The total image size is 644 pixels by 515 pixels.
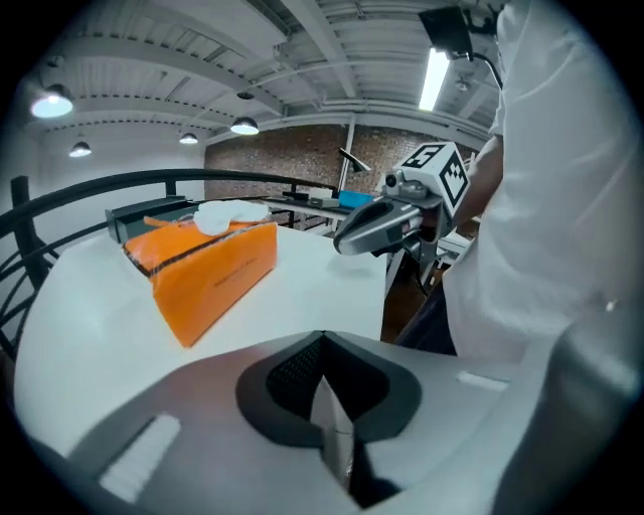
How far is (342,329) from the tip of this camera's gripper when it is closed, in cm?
3.0

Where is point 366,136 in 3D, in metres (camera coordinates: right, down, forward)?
(0.895, -2.434, 2.534)

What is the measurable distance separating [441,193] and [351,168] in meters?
3.29

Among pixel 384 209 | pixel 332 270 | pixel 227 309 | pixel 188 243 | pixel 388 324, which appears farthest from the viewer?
pixel 388 324

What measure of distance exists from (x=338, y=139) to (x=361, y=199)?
244.1 centimetres

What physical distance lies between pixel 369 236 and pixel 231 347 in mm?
157

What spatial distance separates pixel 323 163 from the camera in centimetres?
306.0

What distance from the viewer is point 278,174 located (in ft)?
11.60

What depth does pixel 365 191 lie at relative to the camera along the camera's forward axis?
2927 millimetres

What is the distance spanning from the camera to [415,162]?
15.6 centimetres

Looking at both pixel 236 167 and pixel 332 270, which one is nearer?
pixel 332 270

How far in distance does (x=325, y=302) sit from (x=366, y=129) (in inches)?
142.34

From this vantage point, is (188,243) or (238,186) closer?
(188,243)

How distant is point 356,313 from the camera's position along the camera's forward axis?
0.15 metres

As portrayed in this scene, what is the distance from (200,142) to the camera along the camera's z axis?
3647 mm

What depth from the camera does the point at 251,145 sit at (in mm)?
3498

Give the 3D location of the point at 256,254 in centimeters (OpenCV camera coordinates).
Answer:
(-7.3, -0.2, 15.9)

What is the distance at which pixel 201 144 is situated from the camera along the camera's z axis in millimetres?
3717

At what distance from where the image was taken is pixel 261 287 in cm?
17.4

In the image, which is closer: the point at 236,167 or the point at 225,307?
the point at 225,307

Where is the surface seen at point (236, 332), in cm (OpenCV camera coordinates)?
(-7.3, 6.5, 11.2)

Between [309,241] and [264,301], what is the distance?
0.21m

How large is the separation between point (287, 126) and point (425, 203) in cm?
433.7

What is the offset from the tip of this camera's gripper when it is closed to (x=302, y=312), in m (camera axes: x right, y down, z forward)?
(-0.028, 0.003, 0.038)

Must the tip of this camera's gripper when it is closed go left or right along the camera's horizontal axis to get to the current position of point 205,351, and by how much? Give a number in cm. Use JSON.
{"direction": "left", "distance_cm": 9.8}

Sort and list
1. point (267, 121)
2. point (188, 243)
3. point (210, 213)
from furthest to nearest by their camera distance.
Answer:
point (267, 121) → point (210, 213) → point (188, 243)

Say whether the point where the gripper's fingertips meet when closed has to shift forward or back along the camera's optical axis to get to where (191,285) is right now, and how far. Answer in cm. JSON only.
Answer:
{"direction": "back", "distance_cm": 2.3}
